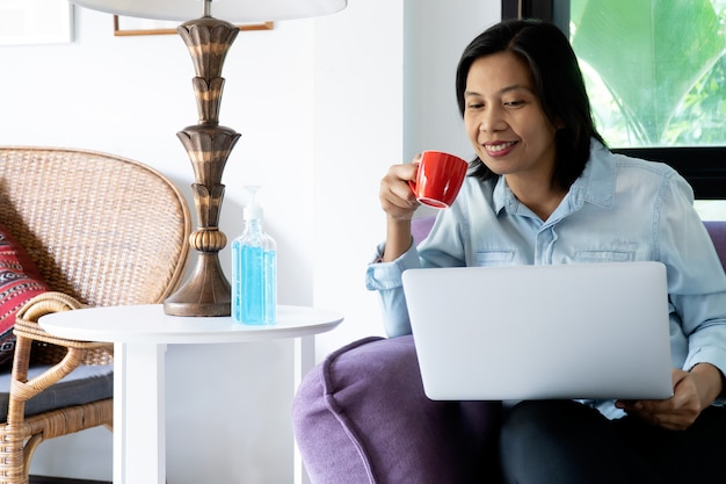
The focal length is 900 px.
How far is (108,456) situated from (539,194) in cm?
151

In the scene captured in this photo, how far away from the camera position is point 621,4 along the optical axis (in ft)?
6.81

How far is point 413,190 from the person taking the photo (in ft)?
4.20

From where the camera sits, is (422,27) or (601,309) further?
(422,27)

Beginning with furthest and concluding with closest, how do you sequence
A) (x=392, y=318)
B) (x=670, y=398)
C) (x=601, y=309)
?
(x=392, y=318)
(x=670, y=398)
(x=601, y=309)

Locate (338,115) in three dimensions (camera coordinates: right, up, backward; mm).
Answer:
(-57, 287, -2043)

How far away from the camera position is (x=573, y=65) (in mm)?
1387

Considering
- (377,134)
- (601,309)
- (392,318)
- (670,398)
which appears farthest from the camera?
(377,134)

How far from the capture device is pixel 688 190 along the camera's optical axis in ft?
4.48

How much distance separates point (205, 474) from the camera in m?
2.34

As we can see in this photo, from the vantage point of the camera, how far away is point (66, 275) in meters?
2.16

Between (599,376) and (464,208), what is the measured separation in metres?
0.55

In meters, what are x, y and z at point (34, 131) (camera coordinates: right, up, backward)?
(-0.88, 0.30, -2.42)

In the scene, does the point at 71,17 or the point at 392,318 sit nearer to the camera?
the point at 392,318

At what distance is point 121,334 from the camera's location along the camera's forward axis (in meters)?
1.35

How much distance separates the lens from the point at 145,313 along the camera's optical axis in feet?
5.32

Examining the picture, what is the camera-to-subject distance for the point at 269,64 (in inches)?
89.0

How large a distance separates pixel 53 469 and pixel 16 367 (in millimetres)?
808

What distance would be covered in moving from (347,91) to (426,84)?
0.69ft

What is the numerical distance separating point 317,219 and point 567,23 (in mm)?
750

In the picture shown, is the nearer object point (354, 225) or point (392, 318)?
point (392, 318)

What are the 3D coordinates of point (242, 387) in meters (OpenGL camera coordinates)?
(-0.31, -0.37, -2.32)

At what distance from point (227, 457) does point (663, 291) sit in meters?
1.63
